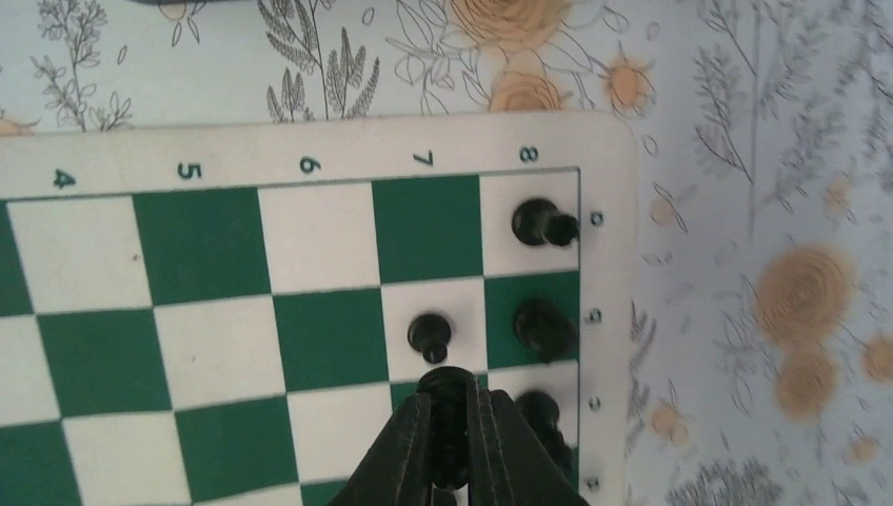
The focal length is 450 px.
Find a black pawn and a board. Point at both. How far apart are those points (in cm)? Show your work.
Black pawn: at (429, 334), depth ≈ 16.2 cm
Board: at (231, 255), depth ≈ 15.0 cm
Gap in the image plane ≈ 7.1 cm
Depth gap = 16.2 − 15.0 = 1.2 cm
Straight-line distance = √(gap in the image plane² + depth gap²) = √(7.1² + 1.2²) = 7.2 cm
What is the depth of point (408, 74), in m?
0.15
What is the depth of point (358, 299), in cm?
16.0
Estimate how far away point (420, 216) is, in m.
0.16
